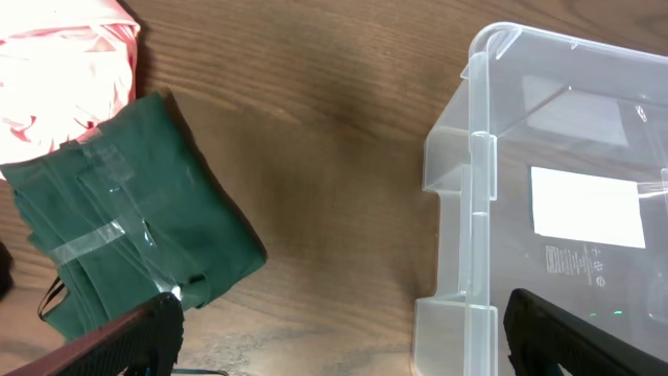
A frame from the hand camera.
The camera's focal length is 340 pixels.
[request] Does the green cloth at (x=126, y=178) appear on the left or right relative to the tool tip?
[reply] Left
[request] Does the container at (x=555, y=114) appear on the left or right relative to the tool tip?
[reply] Right
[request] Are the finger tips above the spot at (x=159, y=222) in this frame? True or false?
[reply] False
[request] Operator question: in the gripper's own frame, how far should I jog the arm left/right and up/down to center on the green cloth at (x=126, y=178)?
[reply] 6.2 in to the left, then 1.3 in down
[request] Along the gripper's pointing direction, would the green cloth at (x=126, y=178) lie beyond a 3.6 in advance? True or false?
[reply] True
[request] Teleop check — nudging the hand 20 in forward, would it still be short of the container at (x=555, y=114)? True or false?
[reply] False
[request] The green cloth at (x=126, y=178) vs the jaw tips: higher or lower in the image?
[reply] Higher
